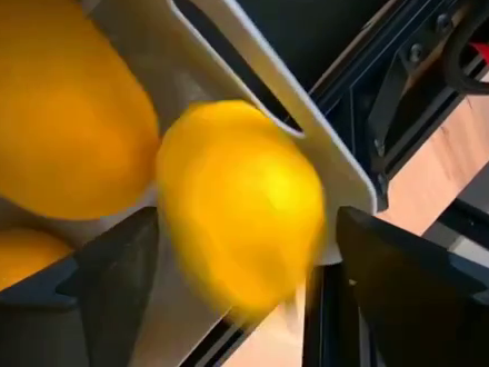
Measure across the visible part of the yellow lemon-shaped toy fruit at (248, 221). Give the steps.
Physical size ≈ 5.3 cm
Opposite edges: (177, 121), (297, 288)
Apparent size = √((297 − 177)² + (288 − 121)²) = 206 px
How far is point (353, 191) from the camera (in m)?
0.129
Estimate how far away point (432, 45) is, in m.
0.189
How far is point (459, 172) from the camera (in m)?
0.265
